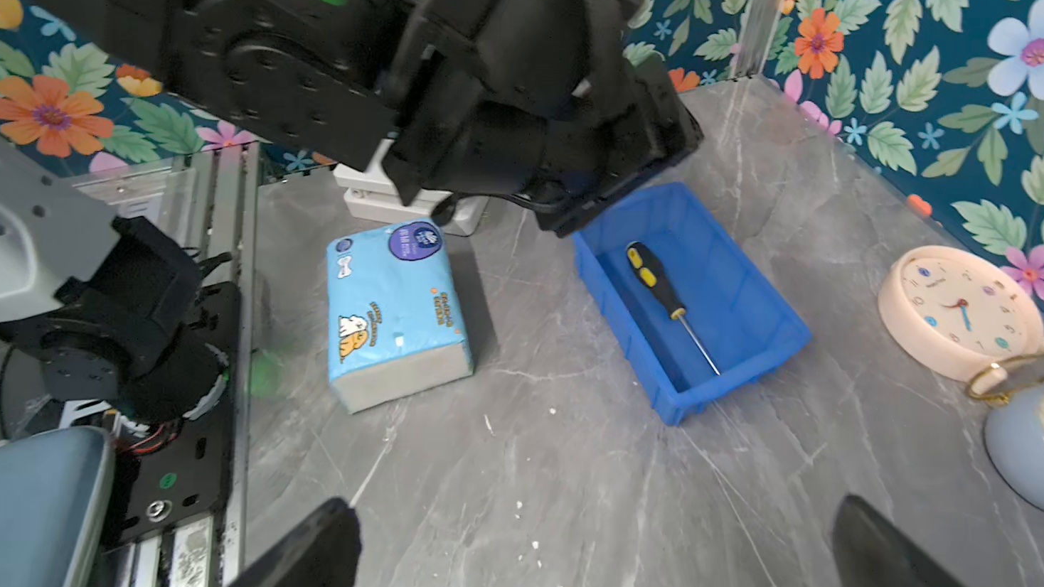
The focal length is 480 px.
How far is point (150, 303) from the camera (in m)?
0.29
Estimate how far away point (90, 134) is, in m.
0.52
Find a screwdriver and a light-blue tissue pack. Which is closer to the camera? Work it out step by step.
Screwdriver: pixel (659, 289), depth ≈ 45.4 cm
Light-blue tissue pack: pixel (394, 309), depth ≈ 37.5 cm
Compare the depths: 37.5 < 45.4
Answer: light-blue tissue pack
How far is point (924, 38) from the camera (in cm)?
53.9
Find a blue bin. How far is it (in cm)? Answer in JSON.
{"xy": [774, 323], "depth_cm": 39.3}
